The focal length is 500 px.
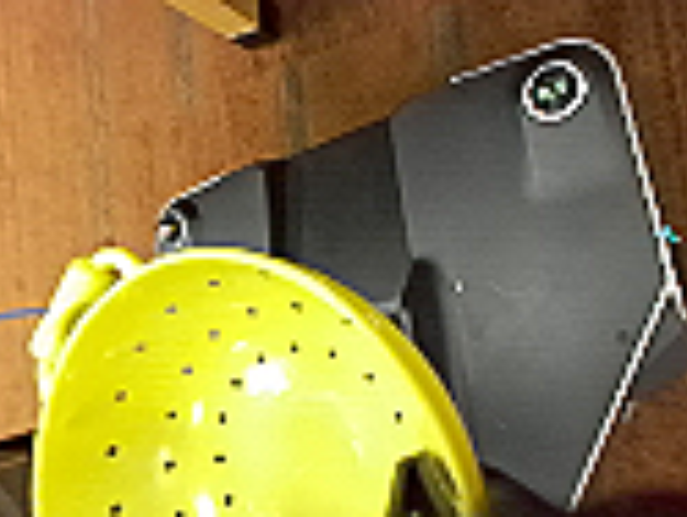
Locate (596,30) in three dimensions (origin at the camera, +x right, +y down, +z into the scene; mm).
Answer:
(354, -321, 678)

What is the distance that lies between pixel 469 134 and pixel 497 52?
346mm

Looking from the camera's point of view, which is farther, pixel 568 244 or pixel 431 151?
pixel 431 151

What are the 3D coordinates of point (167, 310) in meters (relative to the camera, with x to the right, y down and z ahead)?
(-0.051, 0.015, 0.147)

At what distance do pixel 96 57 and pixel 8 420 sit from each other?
1.086 m

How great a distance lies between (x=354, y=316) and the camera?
0.141 m

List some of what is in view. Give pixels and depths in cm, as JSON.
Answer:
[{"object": "yellow-green bowl", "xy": [250, 398], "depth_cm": 15.9}]

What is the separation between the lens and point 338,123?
2.974ft

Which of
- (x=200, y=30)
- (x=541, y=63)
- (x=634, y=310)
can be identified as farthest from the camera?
(x=200, y=30)

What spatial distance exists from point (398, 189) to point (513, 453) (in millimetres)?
298

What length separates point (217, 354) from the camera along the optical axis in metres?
0.158

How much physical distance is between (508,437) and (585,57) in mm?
350

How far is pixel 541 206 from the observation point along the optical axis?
44.9 centimetres

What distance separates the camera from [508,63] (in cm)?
47.8

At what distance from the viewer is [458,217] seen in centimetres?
48.9

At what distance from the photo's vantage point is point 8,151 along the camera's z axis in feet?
5.011

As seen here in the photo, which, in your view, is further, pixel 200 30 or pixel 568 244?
pixel 200 30

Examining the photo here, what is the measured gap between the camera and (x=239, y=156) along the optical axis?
1.035 m
